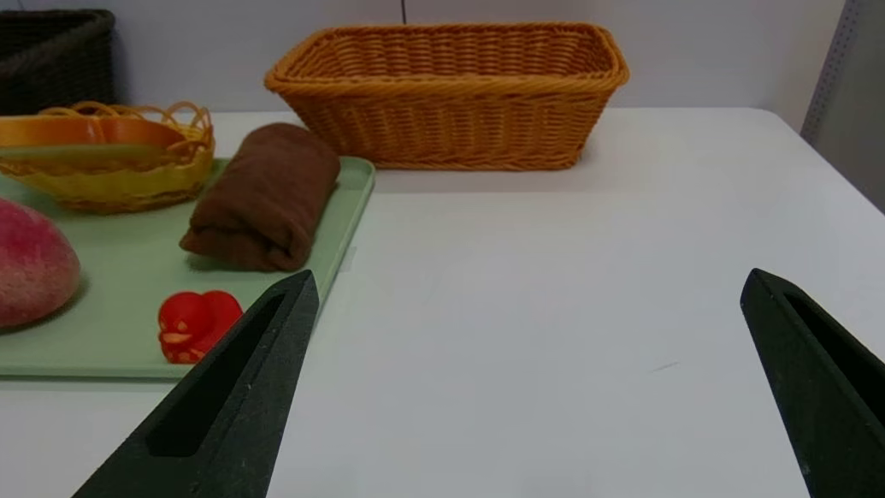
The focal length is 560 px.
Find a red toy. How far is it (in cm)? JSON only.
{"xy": [196, 319], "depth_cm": 28.5}
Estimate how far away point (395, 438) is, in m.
0.26
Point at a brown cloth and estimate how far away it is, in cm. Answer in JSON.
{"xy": [260, 206], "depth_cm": 34.2}
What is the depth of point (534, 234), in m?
0.40
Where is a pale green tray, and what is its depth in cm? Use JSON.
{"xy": [93, 340], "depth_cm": 31.9}
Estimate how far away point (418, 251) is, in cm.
38.8
